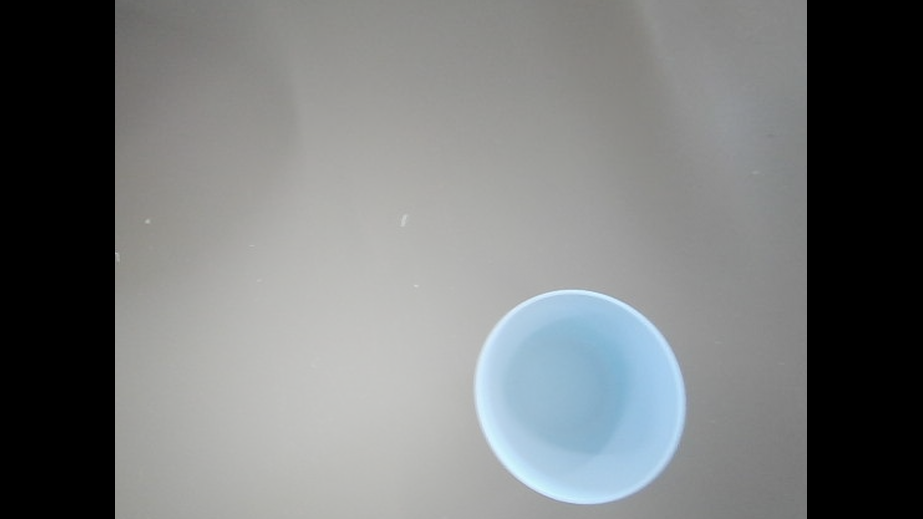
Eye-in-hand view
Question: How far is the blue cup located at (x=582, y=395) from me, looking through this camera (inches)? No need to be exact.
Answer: 10 in

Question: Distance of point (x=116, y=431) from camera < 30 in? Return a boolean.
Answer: true

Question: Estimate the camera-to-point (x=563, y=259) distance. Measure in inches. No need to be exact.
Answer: 12 in

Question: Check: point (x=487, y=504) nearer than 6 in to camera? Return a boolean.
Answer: false

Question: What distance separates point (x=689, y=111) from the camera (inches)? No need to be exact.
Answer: 12 in

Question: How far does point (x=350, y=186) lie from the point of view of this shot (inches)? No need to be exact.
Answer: 12 in

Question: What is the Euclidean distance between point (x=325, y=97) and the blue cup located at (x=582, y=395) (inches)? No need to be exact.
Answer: 8 in

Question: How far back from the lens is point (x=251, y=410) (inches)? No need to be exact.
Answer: 12 in

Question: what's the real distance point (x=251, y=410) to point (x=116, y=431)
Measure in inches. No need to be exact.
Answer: 3 in

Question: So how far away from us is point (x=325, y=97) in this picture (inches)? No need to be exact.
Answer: 13 in

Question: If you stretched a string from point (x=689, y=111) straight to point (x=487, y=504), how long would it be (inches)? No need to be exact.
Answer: 9 in

